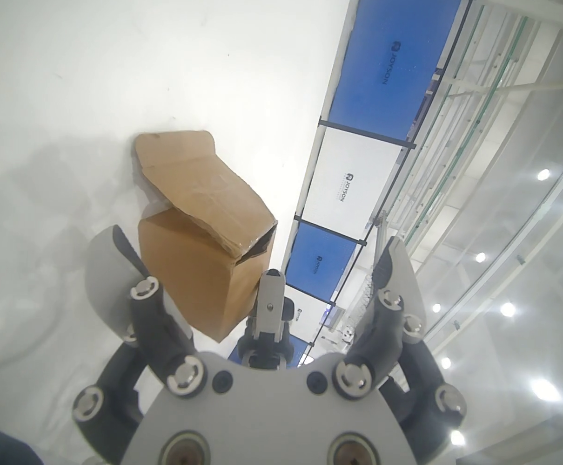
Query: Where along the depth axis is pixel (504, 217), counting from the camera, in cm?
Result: 421.1 cm
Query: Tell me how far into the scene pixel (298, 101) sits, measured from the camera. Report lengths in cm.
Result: 35.3 cm
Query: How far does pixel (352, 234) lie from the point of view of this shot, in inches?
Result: 133.1 in
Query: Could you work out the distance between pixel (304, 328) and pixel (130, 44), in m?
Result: 5.128 m
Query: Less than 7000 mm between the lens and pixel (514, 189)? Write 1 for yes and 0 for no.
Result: 1
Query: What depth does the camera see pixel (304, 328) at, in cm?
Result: 474.2 cm
